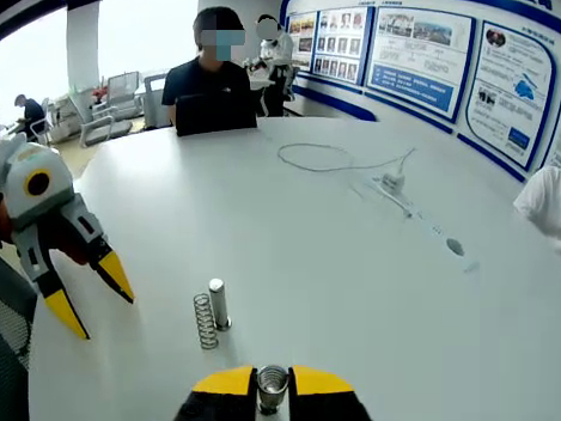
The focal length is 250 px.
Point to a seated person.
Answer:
[209, 90]

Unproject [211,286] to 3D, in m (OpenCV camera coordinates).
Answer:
(-0.050, 0.054, 0.170)

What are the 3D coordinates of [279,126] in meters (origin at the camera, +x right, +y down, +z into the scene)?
(-0.002, -0.257, 0.735)

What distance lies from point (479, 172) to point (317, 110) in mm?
3040

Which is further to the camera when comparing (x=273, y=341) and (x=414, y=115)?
(x=414, y=115)

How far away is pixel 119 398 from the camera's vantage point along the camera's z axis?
0.414 feet

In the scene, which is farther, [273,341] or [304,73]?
[304,73]

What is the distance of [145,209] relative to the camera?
336 millimetres

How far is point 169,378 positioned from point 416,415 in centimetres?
21.3

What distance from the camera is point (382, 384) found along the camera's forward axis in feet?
0.537

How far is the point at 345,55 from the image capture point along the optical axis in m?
2.677

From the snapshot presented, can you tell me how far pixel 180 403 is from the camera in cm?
13.7

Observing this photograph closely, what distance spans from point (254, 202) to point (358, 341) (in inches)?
9.51

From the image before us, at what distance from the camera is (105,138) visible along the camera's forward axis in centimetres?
182.3

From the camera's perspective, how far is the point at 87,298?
199 mm

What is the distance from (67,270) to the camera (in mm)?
223

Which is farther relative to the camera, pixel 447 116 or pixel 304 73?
pixel 304 73

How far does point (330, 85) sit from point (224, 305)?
11.455 ft
